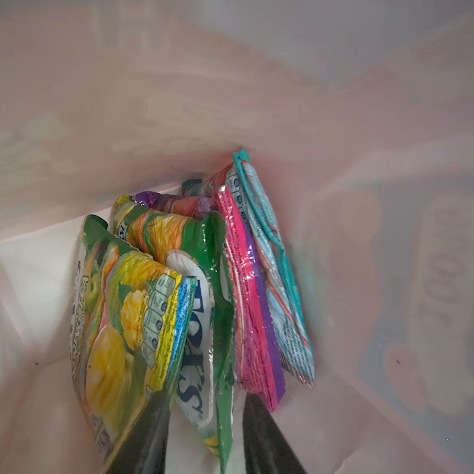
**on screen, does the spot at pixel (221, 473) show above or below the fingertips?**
below

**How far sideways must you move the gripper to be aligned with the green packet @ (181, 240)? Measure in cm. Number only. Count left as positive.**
1.3

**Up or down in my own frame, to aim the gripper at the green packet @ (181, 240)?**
up

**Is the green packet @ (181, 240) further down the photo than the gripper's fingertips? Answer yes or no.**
no

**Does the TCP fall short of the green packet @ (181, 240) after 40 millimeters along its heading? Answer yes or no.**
yes

